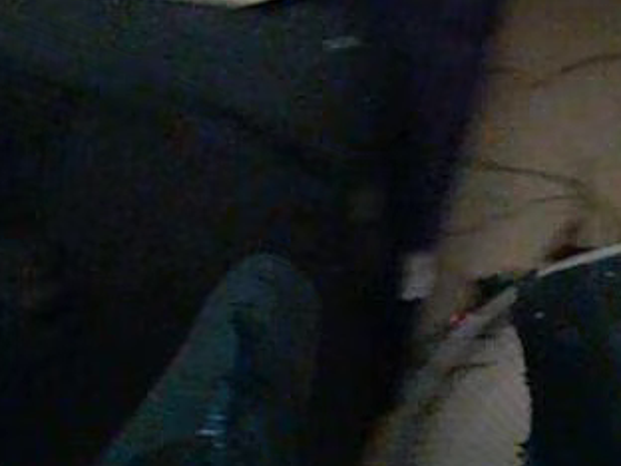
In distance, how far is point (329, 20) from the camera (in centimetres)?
52.1

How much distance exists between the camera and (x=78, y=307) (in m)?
0.500

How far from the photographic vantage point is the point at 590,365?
2.96 inches

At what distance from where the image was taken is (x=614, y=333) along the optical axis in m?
0.076

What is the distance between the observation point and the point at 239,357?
7.4 cm

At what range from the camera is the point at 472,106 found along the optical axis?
0.701m

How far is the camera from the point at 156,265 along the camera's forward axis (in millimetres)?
468

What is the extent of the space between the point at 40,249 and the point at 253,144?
145 millimetres

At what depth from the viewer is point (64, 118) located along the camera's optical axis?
0.438m

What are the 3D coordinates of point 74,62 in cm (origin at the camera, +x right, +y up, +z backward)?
(-12.6, 9.1, -43.7)

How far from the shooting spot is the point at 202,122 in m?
0.436

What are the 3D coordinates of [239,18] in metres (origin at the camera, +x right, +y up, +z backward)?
(-0.043, 0.130, -0.492)

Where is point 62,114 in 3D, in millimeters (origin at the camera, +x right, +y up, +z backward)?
(-132, 63, -437)
